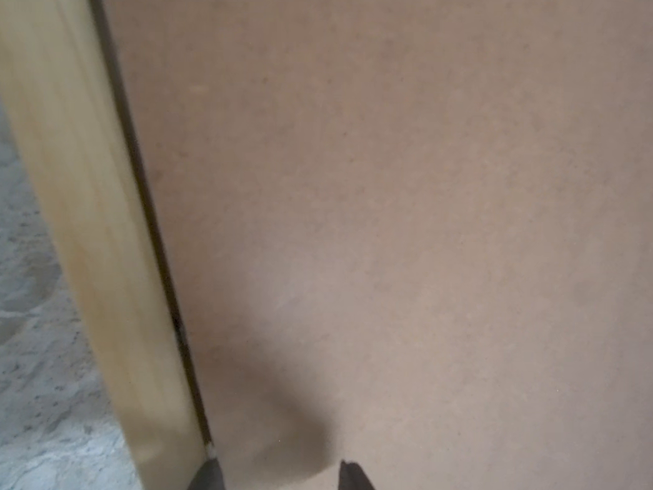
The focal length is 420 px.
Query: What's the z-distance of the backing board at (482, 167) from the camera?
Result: 10.0 centimeters.
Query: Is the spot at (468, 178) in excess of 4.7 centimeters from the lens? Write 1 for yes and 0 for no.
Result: 1
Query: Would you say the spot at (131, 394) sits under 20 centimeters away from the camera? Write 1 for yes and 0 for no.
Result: 1
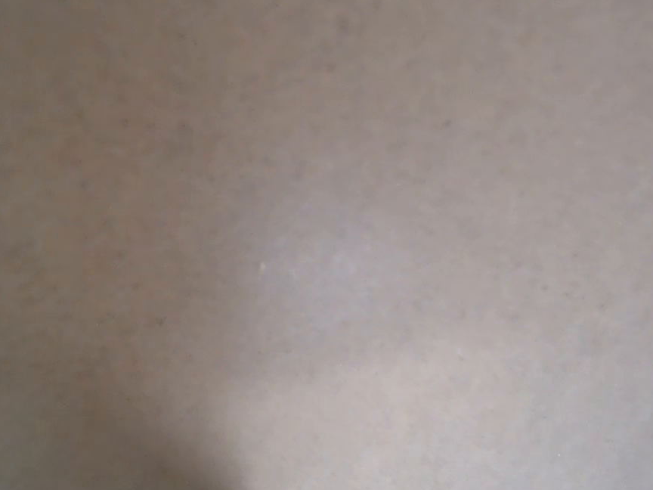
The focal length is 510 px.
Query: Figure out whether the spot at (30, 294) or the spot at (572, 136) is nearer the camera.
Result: The spot at (30, 294).
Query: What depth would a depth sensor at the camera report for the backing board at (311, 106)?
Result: 6.3 centimeters.
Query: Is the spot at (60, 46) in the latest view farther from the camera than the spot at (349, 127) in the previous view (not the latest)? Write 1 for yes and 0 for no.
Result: 0
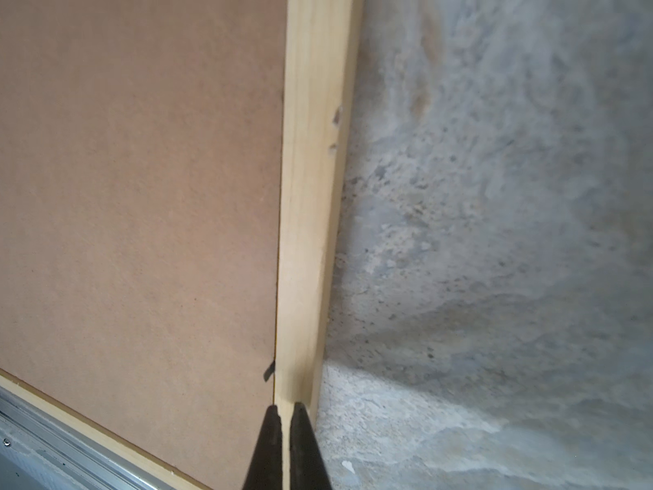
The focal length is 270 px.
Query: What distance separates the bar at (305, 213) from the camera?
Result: 8.3 centimeters.
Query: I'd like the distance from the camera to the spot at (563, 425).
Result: 9.3 centimeters.
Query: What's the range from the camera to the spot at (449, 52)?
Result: 7.5 centimeters.
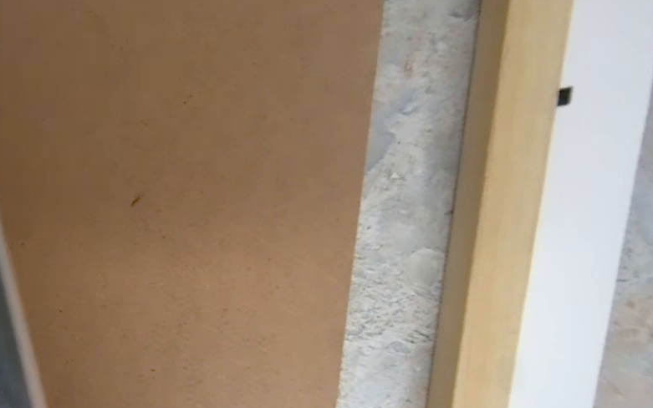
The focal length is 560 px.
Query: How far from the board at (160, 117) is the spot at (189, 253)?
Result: 3.9 centimeters.
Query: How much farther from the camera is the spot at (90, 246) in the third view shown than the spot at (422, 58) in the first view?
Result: 3.7 centimeters.
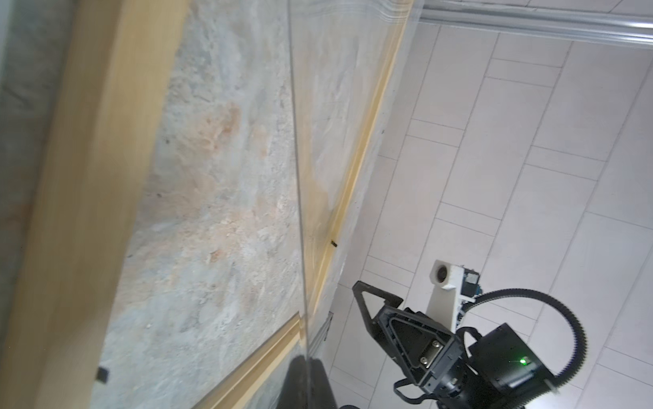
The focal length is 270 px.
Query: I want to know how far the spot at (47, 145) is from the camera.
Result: 5.8 centimeters.
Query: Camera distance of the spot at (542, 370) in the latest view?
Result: 33.2 centimeters.
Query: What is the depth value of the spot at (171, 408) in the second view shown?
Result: 7.4 centimeters.
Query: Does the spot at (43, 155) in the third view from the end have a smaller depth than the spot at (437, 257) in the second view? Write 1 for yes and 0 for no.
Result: 0
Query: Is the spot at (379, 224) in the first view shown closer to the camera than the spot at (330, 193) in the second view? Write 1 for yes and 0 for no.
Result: 0
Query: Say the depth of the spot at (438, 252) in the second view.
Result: 7.9 centimeters.
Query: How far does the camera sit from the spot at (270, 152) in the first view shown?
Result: 7.7 centimeters.
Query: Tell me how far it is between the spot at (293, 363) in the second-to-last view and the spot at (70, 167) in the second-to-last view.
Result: 9.0 centimeters.
